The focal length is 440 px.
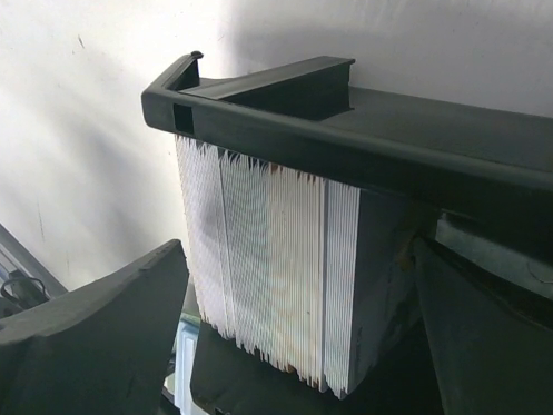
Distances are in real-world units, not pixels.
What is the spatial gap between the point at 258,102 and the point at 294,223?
3.6cm

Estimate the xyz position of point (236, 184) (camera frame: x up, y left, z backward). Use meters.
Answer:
(0.007, 0.012, -0.135)

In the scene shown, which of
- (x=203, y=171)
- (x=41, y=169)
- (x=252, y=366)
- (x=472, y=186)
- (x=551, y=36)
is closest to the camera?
(x=472, y=186)

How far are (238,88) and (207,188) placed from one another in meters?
0.04

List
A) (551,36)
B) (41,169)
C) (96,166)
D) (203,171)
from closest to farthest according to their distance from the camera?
1. (551,36)
2. (203,171)
3. (96,166)
4. (41,169)

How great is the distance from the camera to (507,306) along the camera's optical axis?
8.4 centimetres

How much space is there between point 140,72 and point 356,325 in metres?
0.18

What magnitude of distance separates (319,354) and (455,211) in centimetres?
8.3

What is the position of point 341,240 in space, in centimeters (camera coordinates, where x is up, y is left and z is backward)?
(-0.9, -1.8, -11.8)

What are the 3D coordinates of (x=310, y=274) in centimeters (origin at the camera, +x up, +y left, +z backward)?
(-2.0, -1.1, -13.1)

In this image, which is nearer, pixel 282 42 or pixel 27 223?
pixel 282 42

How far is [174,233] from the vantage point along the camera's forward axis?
0.919ft

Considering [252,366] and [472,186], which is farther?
[252,366]

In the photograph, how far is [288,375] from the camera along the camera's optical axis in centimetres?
16.2

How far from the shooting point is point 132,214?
304mm

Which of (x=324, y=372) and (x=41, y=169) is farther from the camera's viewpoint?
(x=41, y=169)

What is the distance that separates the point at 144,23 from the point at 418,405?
0.21 meters

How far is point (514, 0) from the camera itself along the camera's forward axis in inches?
4.53

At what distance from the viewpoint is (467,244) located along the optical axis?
15.5cm

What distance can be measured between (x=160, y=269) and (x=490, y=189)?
8.7 centimetres

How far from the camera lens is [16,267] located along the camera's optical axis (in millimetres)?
491

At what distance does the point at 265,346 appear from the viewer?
0.16 m

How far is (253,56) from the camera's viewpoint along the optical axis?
18.2cm
